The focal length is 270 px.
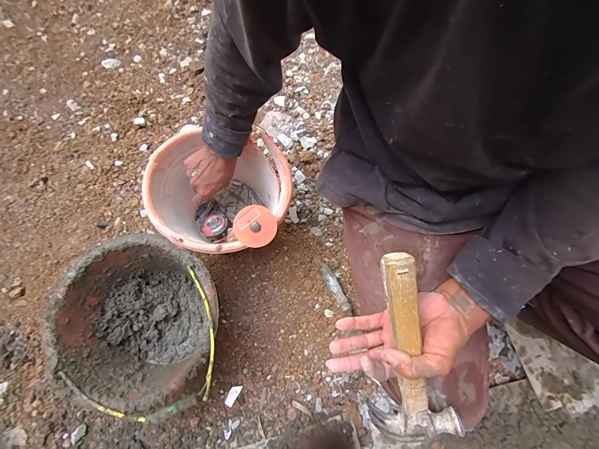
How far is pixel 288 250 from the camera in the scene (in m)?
0.709

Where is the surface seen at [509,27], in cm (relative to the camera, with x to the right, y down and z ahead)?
(13.4, -12.6, 17.3)

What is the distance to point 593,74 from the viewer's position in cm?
18.5

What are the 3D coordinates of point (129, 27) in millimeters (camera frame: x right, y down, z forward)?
(-563, -650, 893)

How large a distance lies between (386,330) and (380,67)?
0.320 metres

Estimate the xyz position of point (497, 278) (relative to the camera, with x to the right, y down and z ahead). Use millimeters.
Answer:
(239, 66, 327)

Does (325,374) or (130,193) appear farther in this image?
(130,193)

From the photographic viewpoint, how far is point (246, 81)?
0.420 meters

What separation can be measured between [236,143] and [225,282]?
34.5 cm

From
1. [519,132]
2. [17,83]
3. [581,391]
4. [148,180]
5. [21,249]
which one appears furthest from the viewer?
[17,83]

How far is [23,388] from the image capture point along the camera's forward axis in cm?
57.8

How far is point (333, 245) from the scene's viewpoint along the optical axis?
714 mm

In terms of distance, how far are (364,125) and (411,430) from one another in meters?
0.399

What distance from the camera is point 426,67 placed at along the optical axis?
219 millimetres

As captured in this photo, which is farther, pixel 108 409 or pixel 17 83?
pixel 17 83

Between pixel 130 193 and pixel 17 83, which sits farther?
pixel 17 83

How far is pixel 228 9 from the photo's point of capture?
12.69 inches

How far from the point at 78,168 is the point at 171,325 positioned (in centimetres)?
51.4

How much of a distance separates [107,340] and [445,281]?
0.623 metres

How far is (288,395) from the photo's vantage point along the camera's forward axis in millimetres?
598

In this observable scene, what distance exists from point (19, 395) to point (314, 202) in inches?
30.83

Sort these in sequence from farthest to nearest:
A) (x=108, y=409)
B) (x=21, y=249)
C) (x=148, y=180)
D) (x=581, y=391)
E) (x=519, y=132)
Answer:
(x=21, y=249), (x=581, y=391), (x=148, y=180), (x=108, y=409), (x=519, y=132)

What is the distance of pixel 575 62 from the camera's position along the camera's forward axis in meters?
0.182
